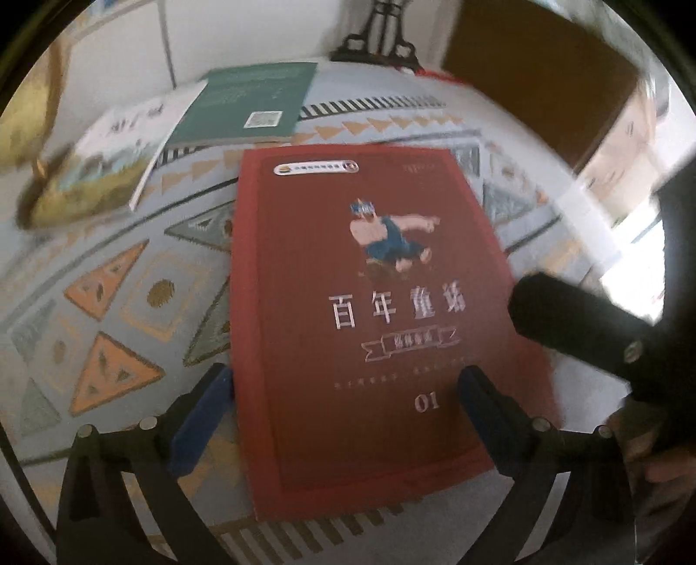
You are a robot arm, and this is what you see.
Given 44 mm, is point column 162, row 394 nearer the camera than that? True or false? false
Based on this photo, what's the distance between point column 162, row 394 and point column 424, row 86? The distance of point column 162, row 394 from point column 424, row 86 is about 430 mm.
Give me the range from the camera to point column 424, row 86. The depth of point column 424, row 86 is 281 mm.
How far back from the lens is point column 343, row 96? Seen from the camera, point column 343, row 96 lies at a depth of 229 mm.
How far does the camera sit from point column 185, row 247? The photo places point column 185, row 247 at a depth of 133 mm.
